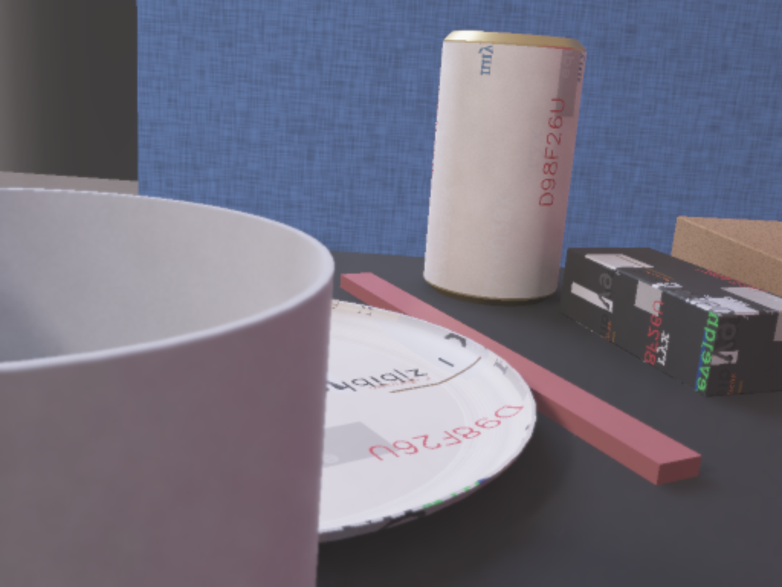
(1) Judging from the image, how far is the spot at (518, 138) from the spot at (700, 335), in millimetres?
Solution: 123
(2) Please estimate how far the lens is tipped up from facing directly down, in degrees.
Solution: 75
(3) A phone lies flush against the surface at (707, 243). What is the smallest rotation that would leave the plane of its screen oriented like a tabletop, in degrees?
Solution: 90
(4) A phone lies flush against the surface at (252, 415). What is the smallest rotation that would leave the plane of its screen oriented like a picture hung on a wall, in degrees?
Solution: 0
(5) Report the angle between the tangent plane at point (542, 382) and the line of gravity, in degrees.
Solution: 89
